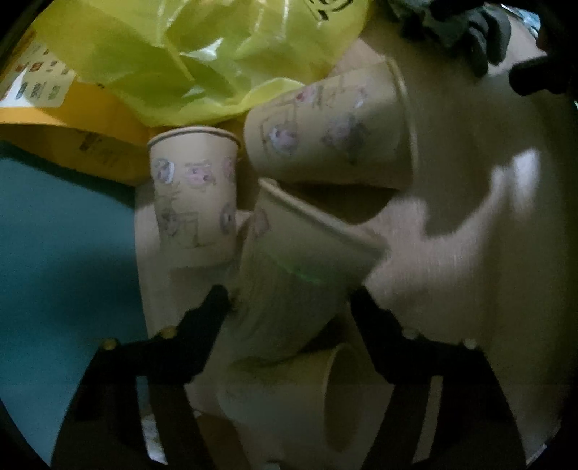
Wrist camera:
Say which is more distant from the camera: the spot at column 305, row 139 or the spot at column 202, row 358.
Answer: spot at column 305, row 139
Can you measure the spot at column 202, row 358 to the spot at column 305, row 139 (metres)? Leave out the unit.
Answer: 0.105
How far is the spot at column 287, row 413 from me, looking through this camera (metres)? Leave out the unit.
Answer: 0.086
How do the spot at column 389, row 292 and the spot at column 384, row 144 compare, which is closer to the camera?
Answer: spot at column 384, row 144
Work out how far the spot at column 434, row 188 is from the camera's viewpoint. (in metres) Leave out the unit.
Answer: 0.122
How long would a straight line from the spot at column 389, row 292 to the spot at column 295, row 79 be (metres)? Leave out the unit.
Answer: 0.157
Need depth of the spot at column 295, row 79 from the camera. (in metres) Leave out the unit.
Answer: 0.125
